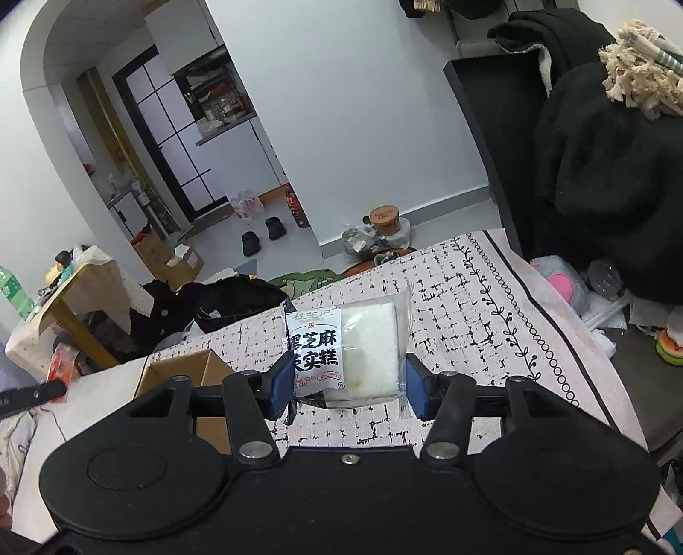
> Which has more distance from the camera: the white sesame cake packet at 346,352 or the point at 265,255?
the point at 265,255
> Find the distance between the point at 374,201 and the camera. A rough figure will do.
1.5 m
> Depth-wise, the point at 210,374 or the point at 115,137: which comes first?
the point at 210,374
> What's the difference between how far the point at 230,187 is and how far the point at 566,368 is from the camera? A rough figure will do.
2.2 m
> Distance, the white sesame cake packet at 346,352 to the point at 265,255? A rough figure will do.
1.8 m
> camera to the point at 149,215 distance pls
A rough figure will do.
2.6 m
